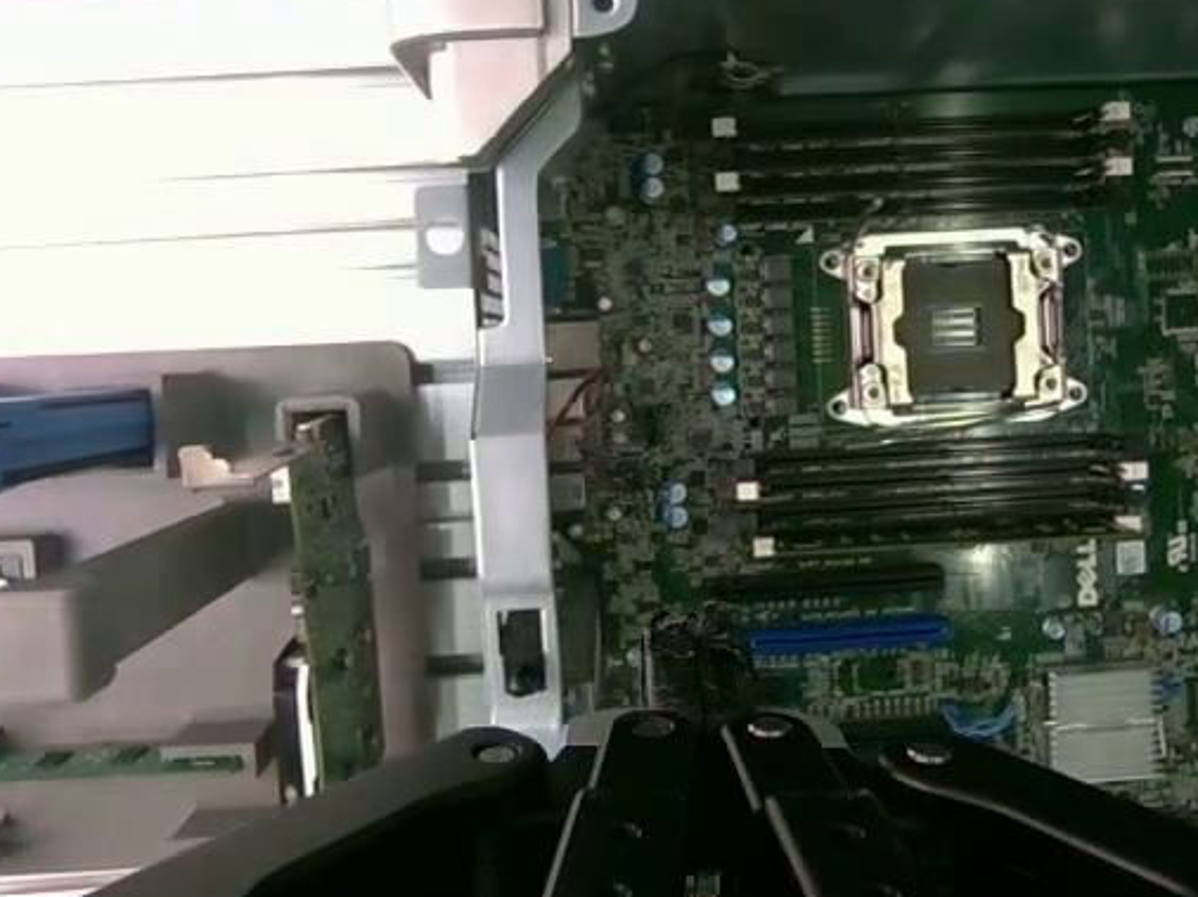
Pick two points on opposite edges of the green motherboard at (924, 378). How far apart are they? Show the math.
True size ~ 24.1 cm
Edges: (924, 98), (924, 715)
Apparent size = 715 - 98 = 617 px
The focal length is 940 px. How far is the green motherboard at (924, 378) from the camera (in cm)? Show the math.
Depth = focal length * true size / apparent size = 940 * 24.1 / 617 = 36.7 cm
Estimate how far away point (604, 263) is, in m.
0.356
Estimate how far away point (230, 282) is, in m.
0.373
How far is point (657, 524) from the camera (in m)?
0.361
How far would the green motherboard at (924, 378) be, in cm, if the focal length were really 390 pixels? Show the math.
Depth = focal length * true size / apparent size = 390 * 24.1 / 617 = 15.2 cm
